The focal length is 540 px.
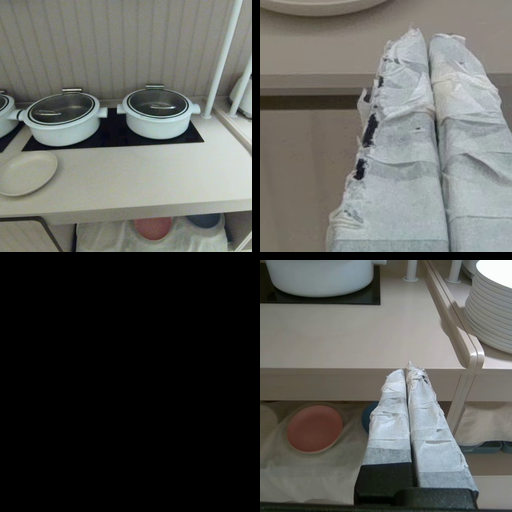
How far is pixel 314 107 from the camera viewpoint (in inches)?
16.31

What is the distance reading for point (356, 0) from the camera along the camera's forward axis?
0.419 metres

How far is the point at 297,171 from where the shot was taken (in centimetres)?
46.9

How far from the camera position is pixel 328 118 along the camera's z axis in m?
0.422

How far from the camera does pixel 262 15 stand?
0.435 meters

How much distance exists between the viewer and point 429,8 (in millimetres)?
449

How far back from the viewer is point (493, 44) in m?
0.422

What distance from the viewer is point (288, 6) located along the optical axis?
0.411 metres

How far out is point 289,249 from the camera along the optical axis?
0.578 meters

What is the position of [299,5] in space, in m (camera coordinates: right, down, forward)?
(-0.067, -0.094, 0.411)
